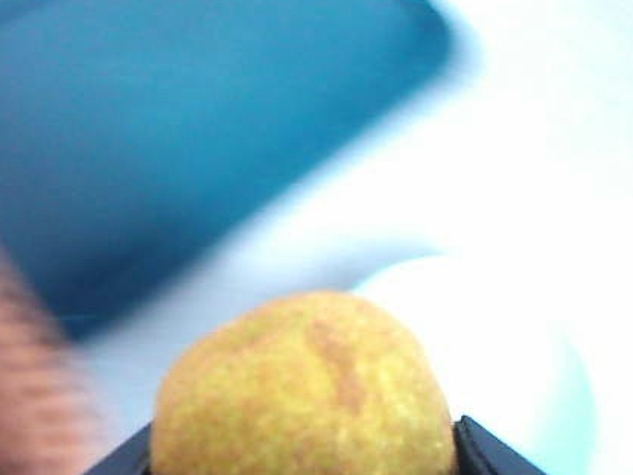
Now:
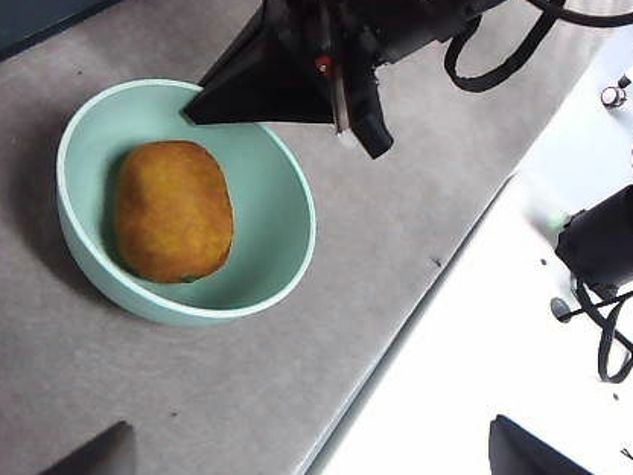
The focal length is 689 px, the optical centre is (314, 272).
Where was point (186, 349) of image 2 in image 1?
out of view
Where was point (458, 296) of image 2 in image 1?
out of view
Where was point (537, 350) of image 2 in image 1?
out of view
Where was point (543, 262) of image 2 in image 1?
out of view
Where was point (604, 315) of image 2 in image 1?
out of view
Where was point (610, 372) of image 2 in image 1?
out of view
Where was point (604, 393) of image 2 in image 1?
out of view
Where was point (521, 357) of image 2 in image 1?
out of view
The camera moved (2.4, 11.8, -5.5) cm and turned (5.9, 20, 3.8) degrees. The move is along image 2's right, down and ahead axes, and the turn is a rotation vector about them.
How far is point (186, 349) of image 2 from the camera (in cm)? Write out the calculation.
Match in image 1: out of view, so can't triangulate
Estimated depth: about 34.0 cm
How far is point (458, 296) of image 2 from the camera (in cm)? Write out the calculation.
Match in image 1: out of view, so can't triangulate
Estimated depth: about 45.2 cm
